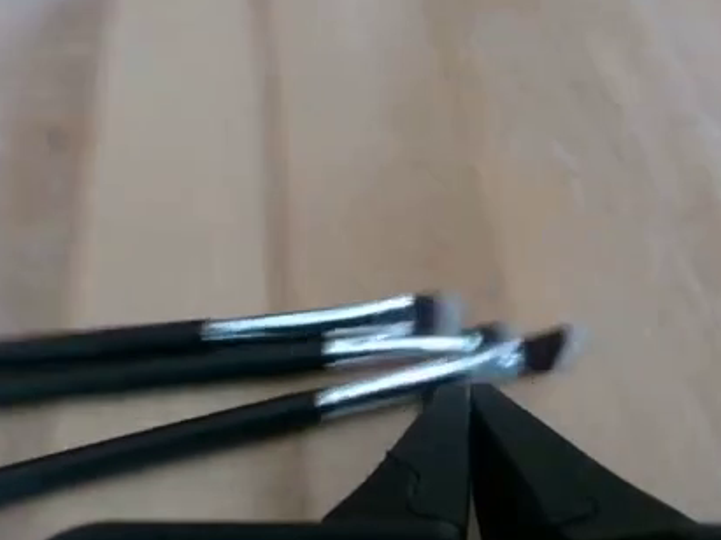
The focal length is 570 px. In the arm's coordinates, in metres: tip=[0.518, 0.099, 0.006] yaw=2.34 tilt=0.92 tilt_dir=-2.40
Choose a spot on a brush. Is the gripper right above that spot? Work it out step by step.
Brush: at (513, 358)
Spot straight below the gripper: (462, 409)
Offset right in the image ≈ 0.011 m
Offset up in the image ≈ 0.011 m
Image right, in the arm's axes = (cos(yaw), sin(yaw)) = (cos(2.34), sin(2.34)) = (-0.696, 0.718)
Image up, in the arm's axes = (-sin(yaw), cos(yaw)) = (-0.718, -0.696)
Move = offset right × image right + offset up × image up = 0.011 × (-0.696, 0.718) + 0.011 × (-0.718, -0.696) = (-0.016, 0.000) m
Goal = tip + move = (0.518, 0.099) + (-0.016, 0.000) = (0.502, 0.099) m
Distance to move = √((-0.016)² + 0.000²) = 0.016 m
Lined up (within 0.02 m)? 0.016 < 0.02, so yes
